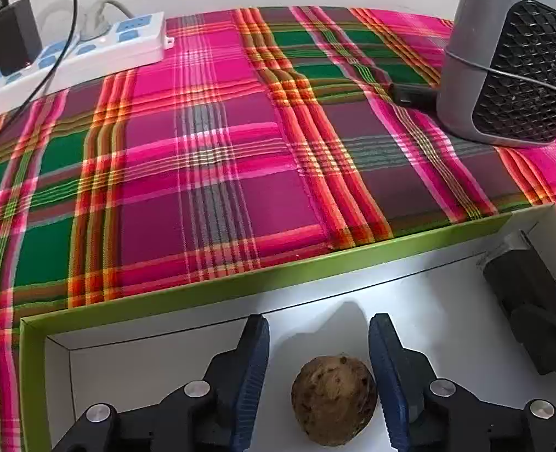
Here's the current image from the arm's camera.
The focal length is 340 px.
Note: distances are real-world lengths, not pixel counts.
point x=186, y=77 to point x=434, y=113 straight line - 0.189 m
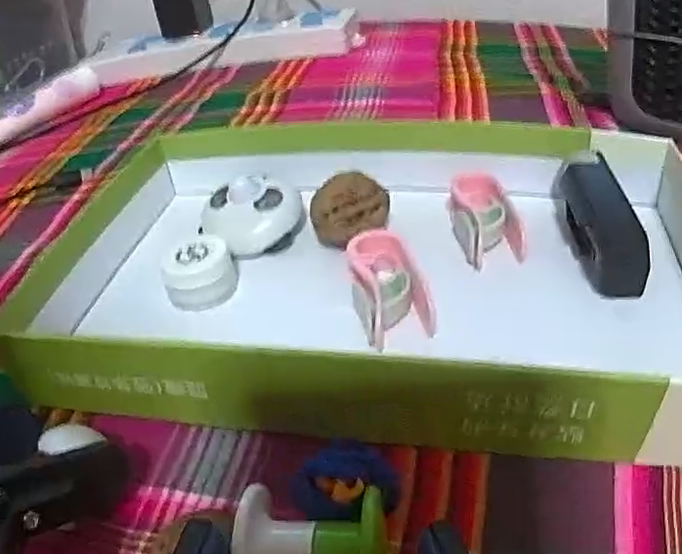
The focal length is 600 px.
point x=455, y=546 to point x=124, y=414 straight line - 0.124 m
